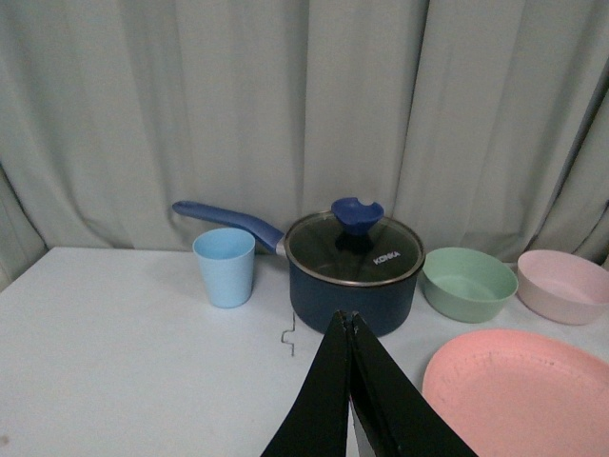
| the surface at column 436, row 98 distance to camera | 437 mm. |
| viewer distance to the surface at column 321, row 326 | 452 mm. |
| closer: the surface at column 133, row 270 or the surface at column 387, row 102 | The surface at column 387, row 102. |
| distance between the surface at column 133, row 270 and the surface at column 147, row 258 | 34 mm. |
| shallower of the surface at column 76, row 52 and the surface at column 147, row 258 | The surface at column 76, row 52. |
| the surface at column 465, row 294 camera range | 526 mm. |
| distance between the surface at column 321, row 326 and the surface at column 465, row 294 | 219 mm. |
